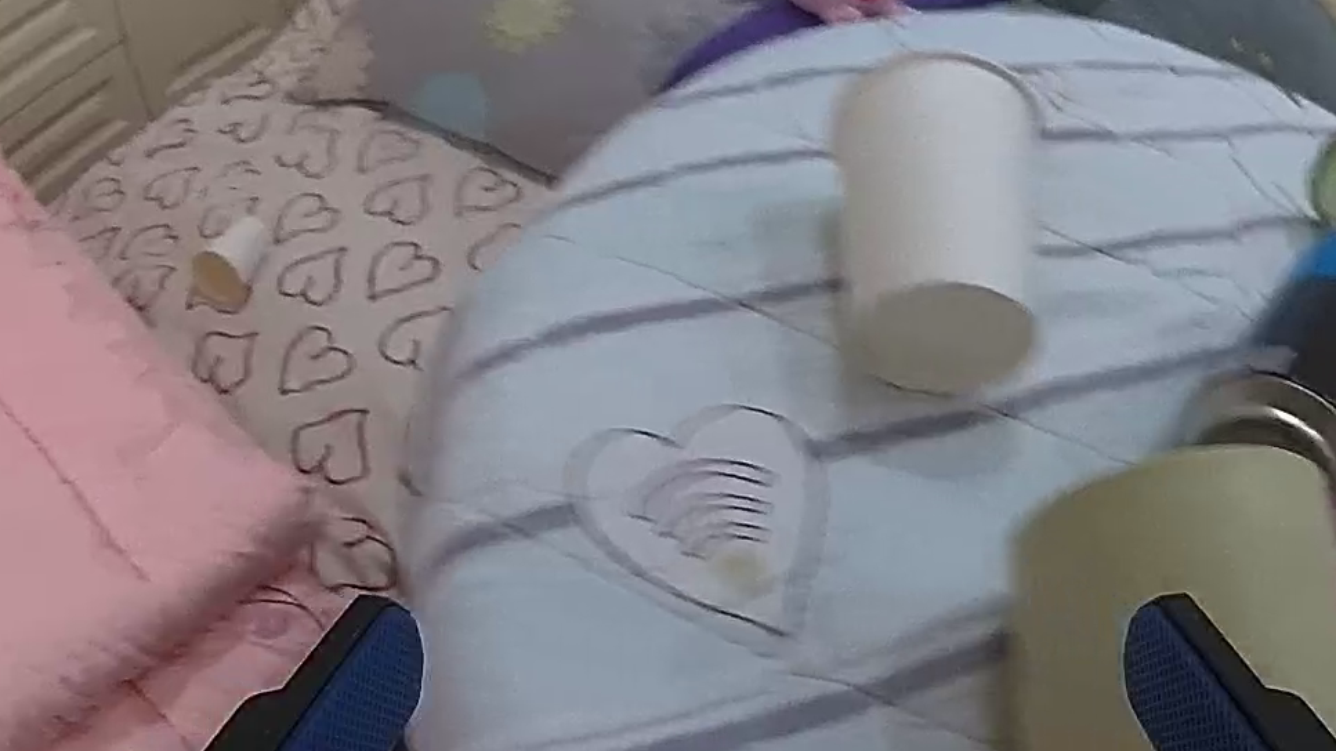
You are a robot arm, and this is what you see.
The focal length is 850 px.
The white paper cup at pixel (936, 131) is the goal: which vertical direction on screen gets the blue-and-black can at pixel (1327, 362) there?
Up.
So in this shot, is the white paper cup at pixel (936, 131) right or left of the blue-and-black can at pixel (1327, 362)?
Left.
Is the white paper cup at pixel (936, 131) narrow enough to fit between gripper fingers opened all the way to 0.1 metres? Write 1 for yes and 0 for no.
1
